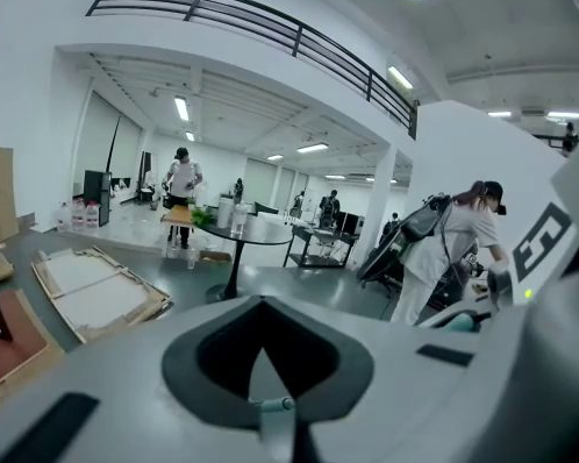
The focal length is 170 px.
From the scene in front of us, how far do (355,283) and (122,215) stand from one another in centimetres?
493.7

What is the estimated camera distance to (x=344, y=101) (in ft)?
7.28

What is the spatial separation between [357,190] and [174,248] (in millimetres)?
5247

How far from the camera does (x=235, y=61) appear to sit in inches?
54.96

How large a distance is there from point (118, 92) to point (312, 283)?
515.8 centimetres

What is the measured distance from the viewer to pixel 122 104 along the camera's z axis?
223.9 centimetres

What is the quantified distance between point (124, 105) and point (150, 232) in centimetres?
314.9

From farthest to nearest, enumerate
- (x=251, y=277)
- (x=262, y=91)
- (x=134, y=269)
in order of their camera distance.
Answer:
1. (x=262, y=91)
2. (x=251, y=277)
3. (x=134, y=269)

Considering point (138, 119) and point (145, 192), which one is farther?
point (145, 192)

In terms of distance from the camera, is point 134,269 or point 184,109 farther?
point 184,109

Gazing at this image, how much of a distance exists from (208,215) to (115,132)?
4.51 metres

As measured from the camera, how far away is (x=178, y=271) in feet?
5.20

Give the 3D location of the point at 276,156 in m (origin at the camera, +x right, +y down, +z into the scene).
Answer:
(-0.365, -2.230, 4.896)

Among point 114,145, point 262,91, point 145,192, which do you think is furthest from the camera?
point 145,192

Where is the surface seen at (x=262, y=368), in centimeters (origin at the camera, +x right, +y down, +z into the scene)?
(-14.0, 83.7, 93.5)

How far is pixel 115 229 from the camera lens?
7.535ft

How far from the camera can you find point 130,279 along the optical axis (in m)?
1.12

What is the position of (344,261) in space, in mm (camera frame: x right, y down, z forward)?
(989, 538, 3134)

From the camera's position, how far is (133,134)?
3.44m

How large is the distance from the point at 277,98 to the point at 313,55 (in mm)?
930

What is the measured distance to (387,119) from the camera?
2743 millimetres

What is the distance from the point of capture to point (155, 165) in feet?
15.12

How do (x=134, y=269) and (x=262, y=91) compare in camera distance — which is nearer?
(x=134, y=269)
